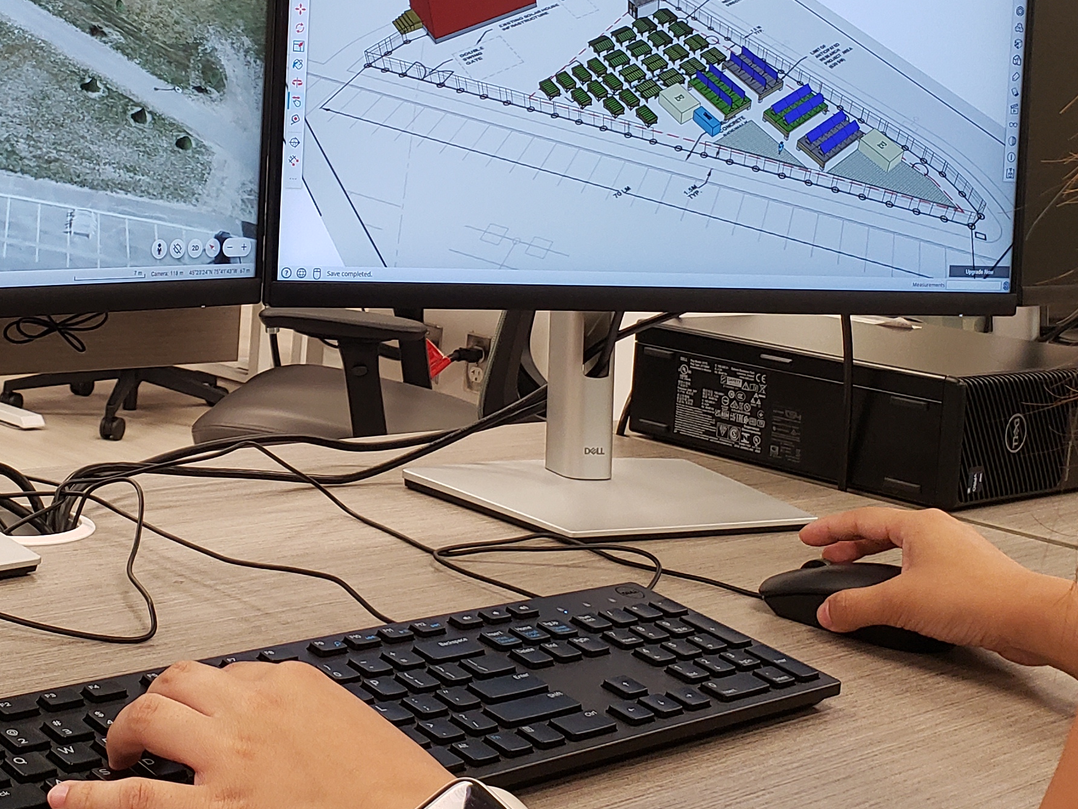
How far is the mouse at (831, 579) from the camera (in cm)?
97.0
